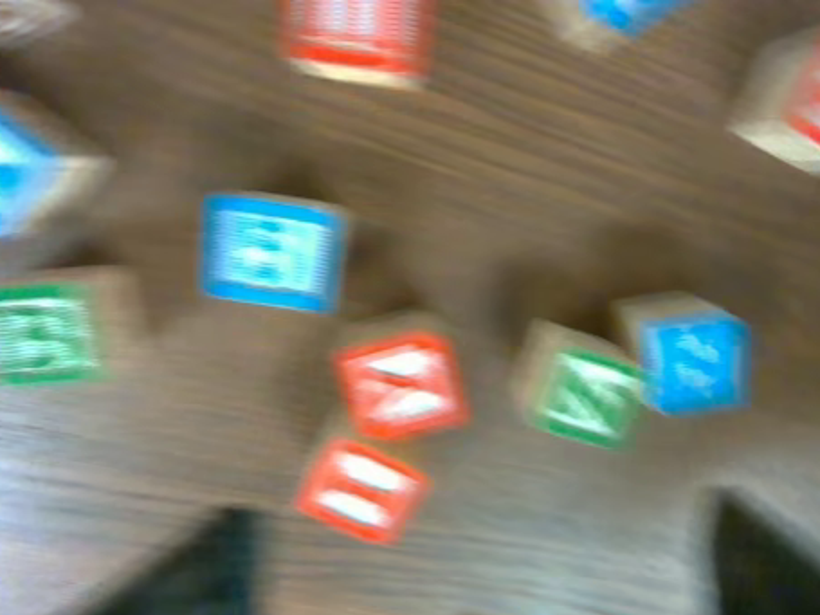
Which way would a fan aimed from the blue-topped block at (276, 235) at the green block at (33, 318) push the air, right or left as seen by the camera?
left
In a photo editor, should I drag the green block at (33, 318) left or right to bring it horizontally closer to the blue-topped block at (276, 235)?
right
